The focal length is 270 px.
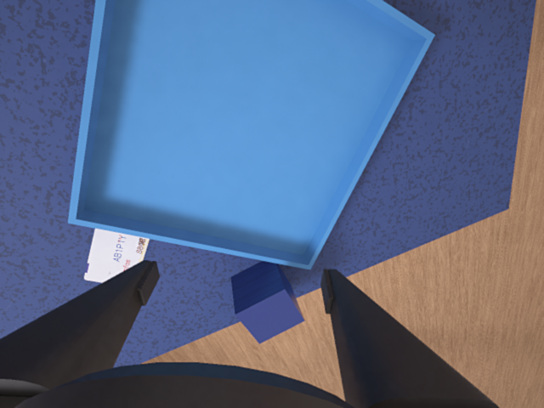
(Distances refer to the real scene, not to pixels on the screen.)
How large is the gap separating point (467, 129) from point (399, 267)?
1.388 metres

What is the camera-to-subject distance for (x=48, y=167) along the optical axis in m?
0.253

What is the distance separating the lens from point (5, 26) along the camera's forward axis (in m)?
0.205

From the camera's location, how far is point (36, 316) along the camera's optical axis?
0.320m

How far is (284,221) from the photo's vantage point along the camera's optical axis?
33.0cm

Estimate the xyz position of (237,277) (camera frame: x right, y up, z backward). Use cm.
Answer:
(-4.4, -9.4, -34.7)

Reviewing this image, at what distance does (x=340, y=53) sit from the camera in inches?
10.21

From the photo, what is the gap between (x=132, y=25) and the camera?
21.8cm

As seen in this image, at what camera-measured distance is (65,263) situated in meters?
0.298

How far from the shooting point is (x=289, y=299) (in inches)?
12.09

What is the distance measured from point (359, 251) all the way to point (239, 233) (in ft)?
0.577

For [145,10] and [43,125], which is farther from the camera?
[43,125]

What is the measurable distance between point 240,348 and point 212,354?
15.9 cm

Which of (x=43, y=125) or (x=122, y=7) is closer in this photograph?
(x=122, y=7)

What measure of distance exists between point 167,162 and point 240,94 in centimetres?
9.7

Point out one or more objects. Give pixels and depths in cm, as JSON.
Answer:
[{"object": "tray", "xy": [236, 118], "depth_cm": 26.6}, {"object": "cube", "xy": [265, 301], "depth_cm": 30.0}, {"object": "card", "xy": [113, 254], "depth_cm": 30.4}]

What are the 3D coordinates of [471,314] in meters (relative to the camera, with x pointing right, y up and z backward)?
(1.408, -0.778, -1.917)

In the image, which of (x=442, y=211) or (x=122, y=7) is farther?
(x=442, y=211)
